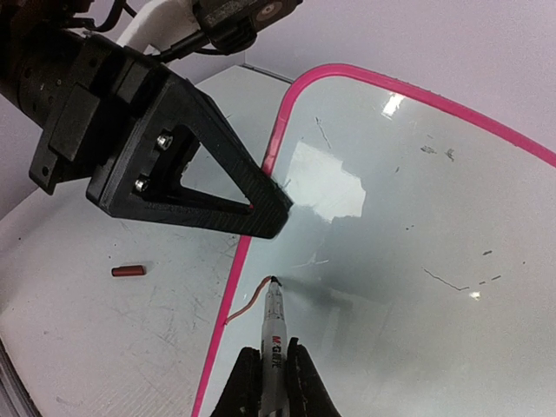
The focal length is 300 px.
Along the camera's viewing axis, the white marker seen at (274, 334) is ten centimetres out.
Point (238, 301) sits sixteen centimetres from the camera.
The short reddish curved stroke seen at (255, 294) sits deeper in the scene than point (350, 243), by two centimetres.
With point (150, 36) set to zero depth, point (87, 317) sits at seventeen centimetres.
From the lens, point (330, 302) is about fourteen centimetres away.
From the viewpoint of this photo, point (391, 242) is twelve centimetres away.
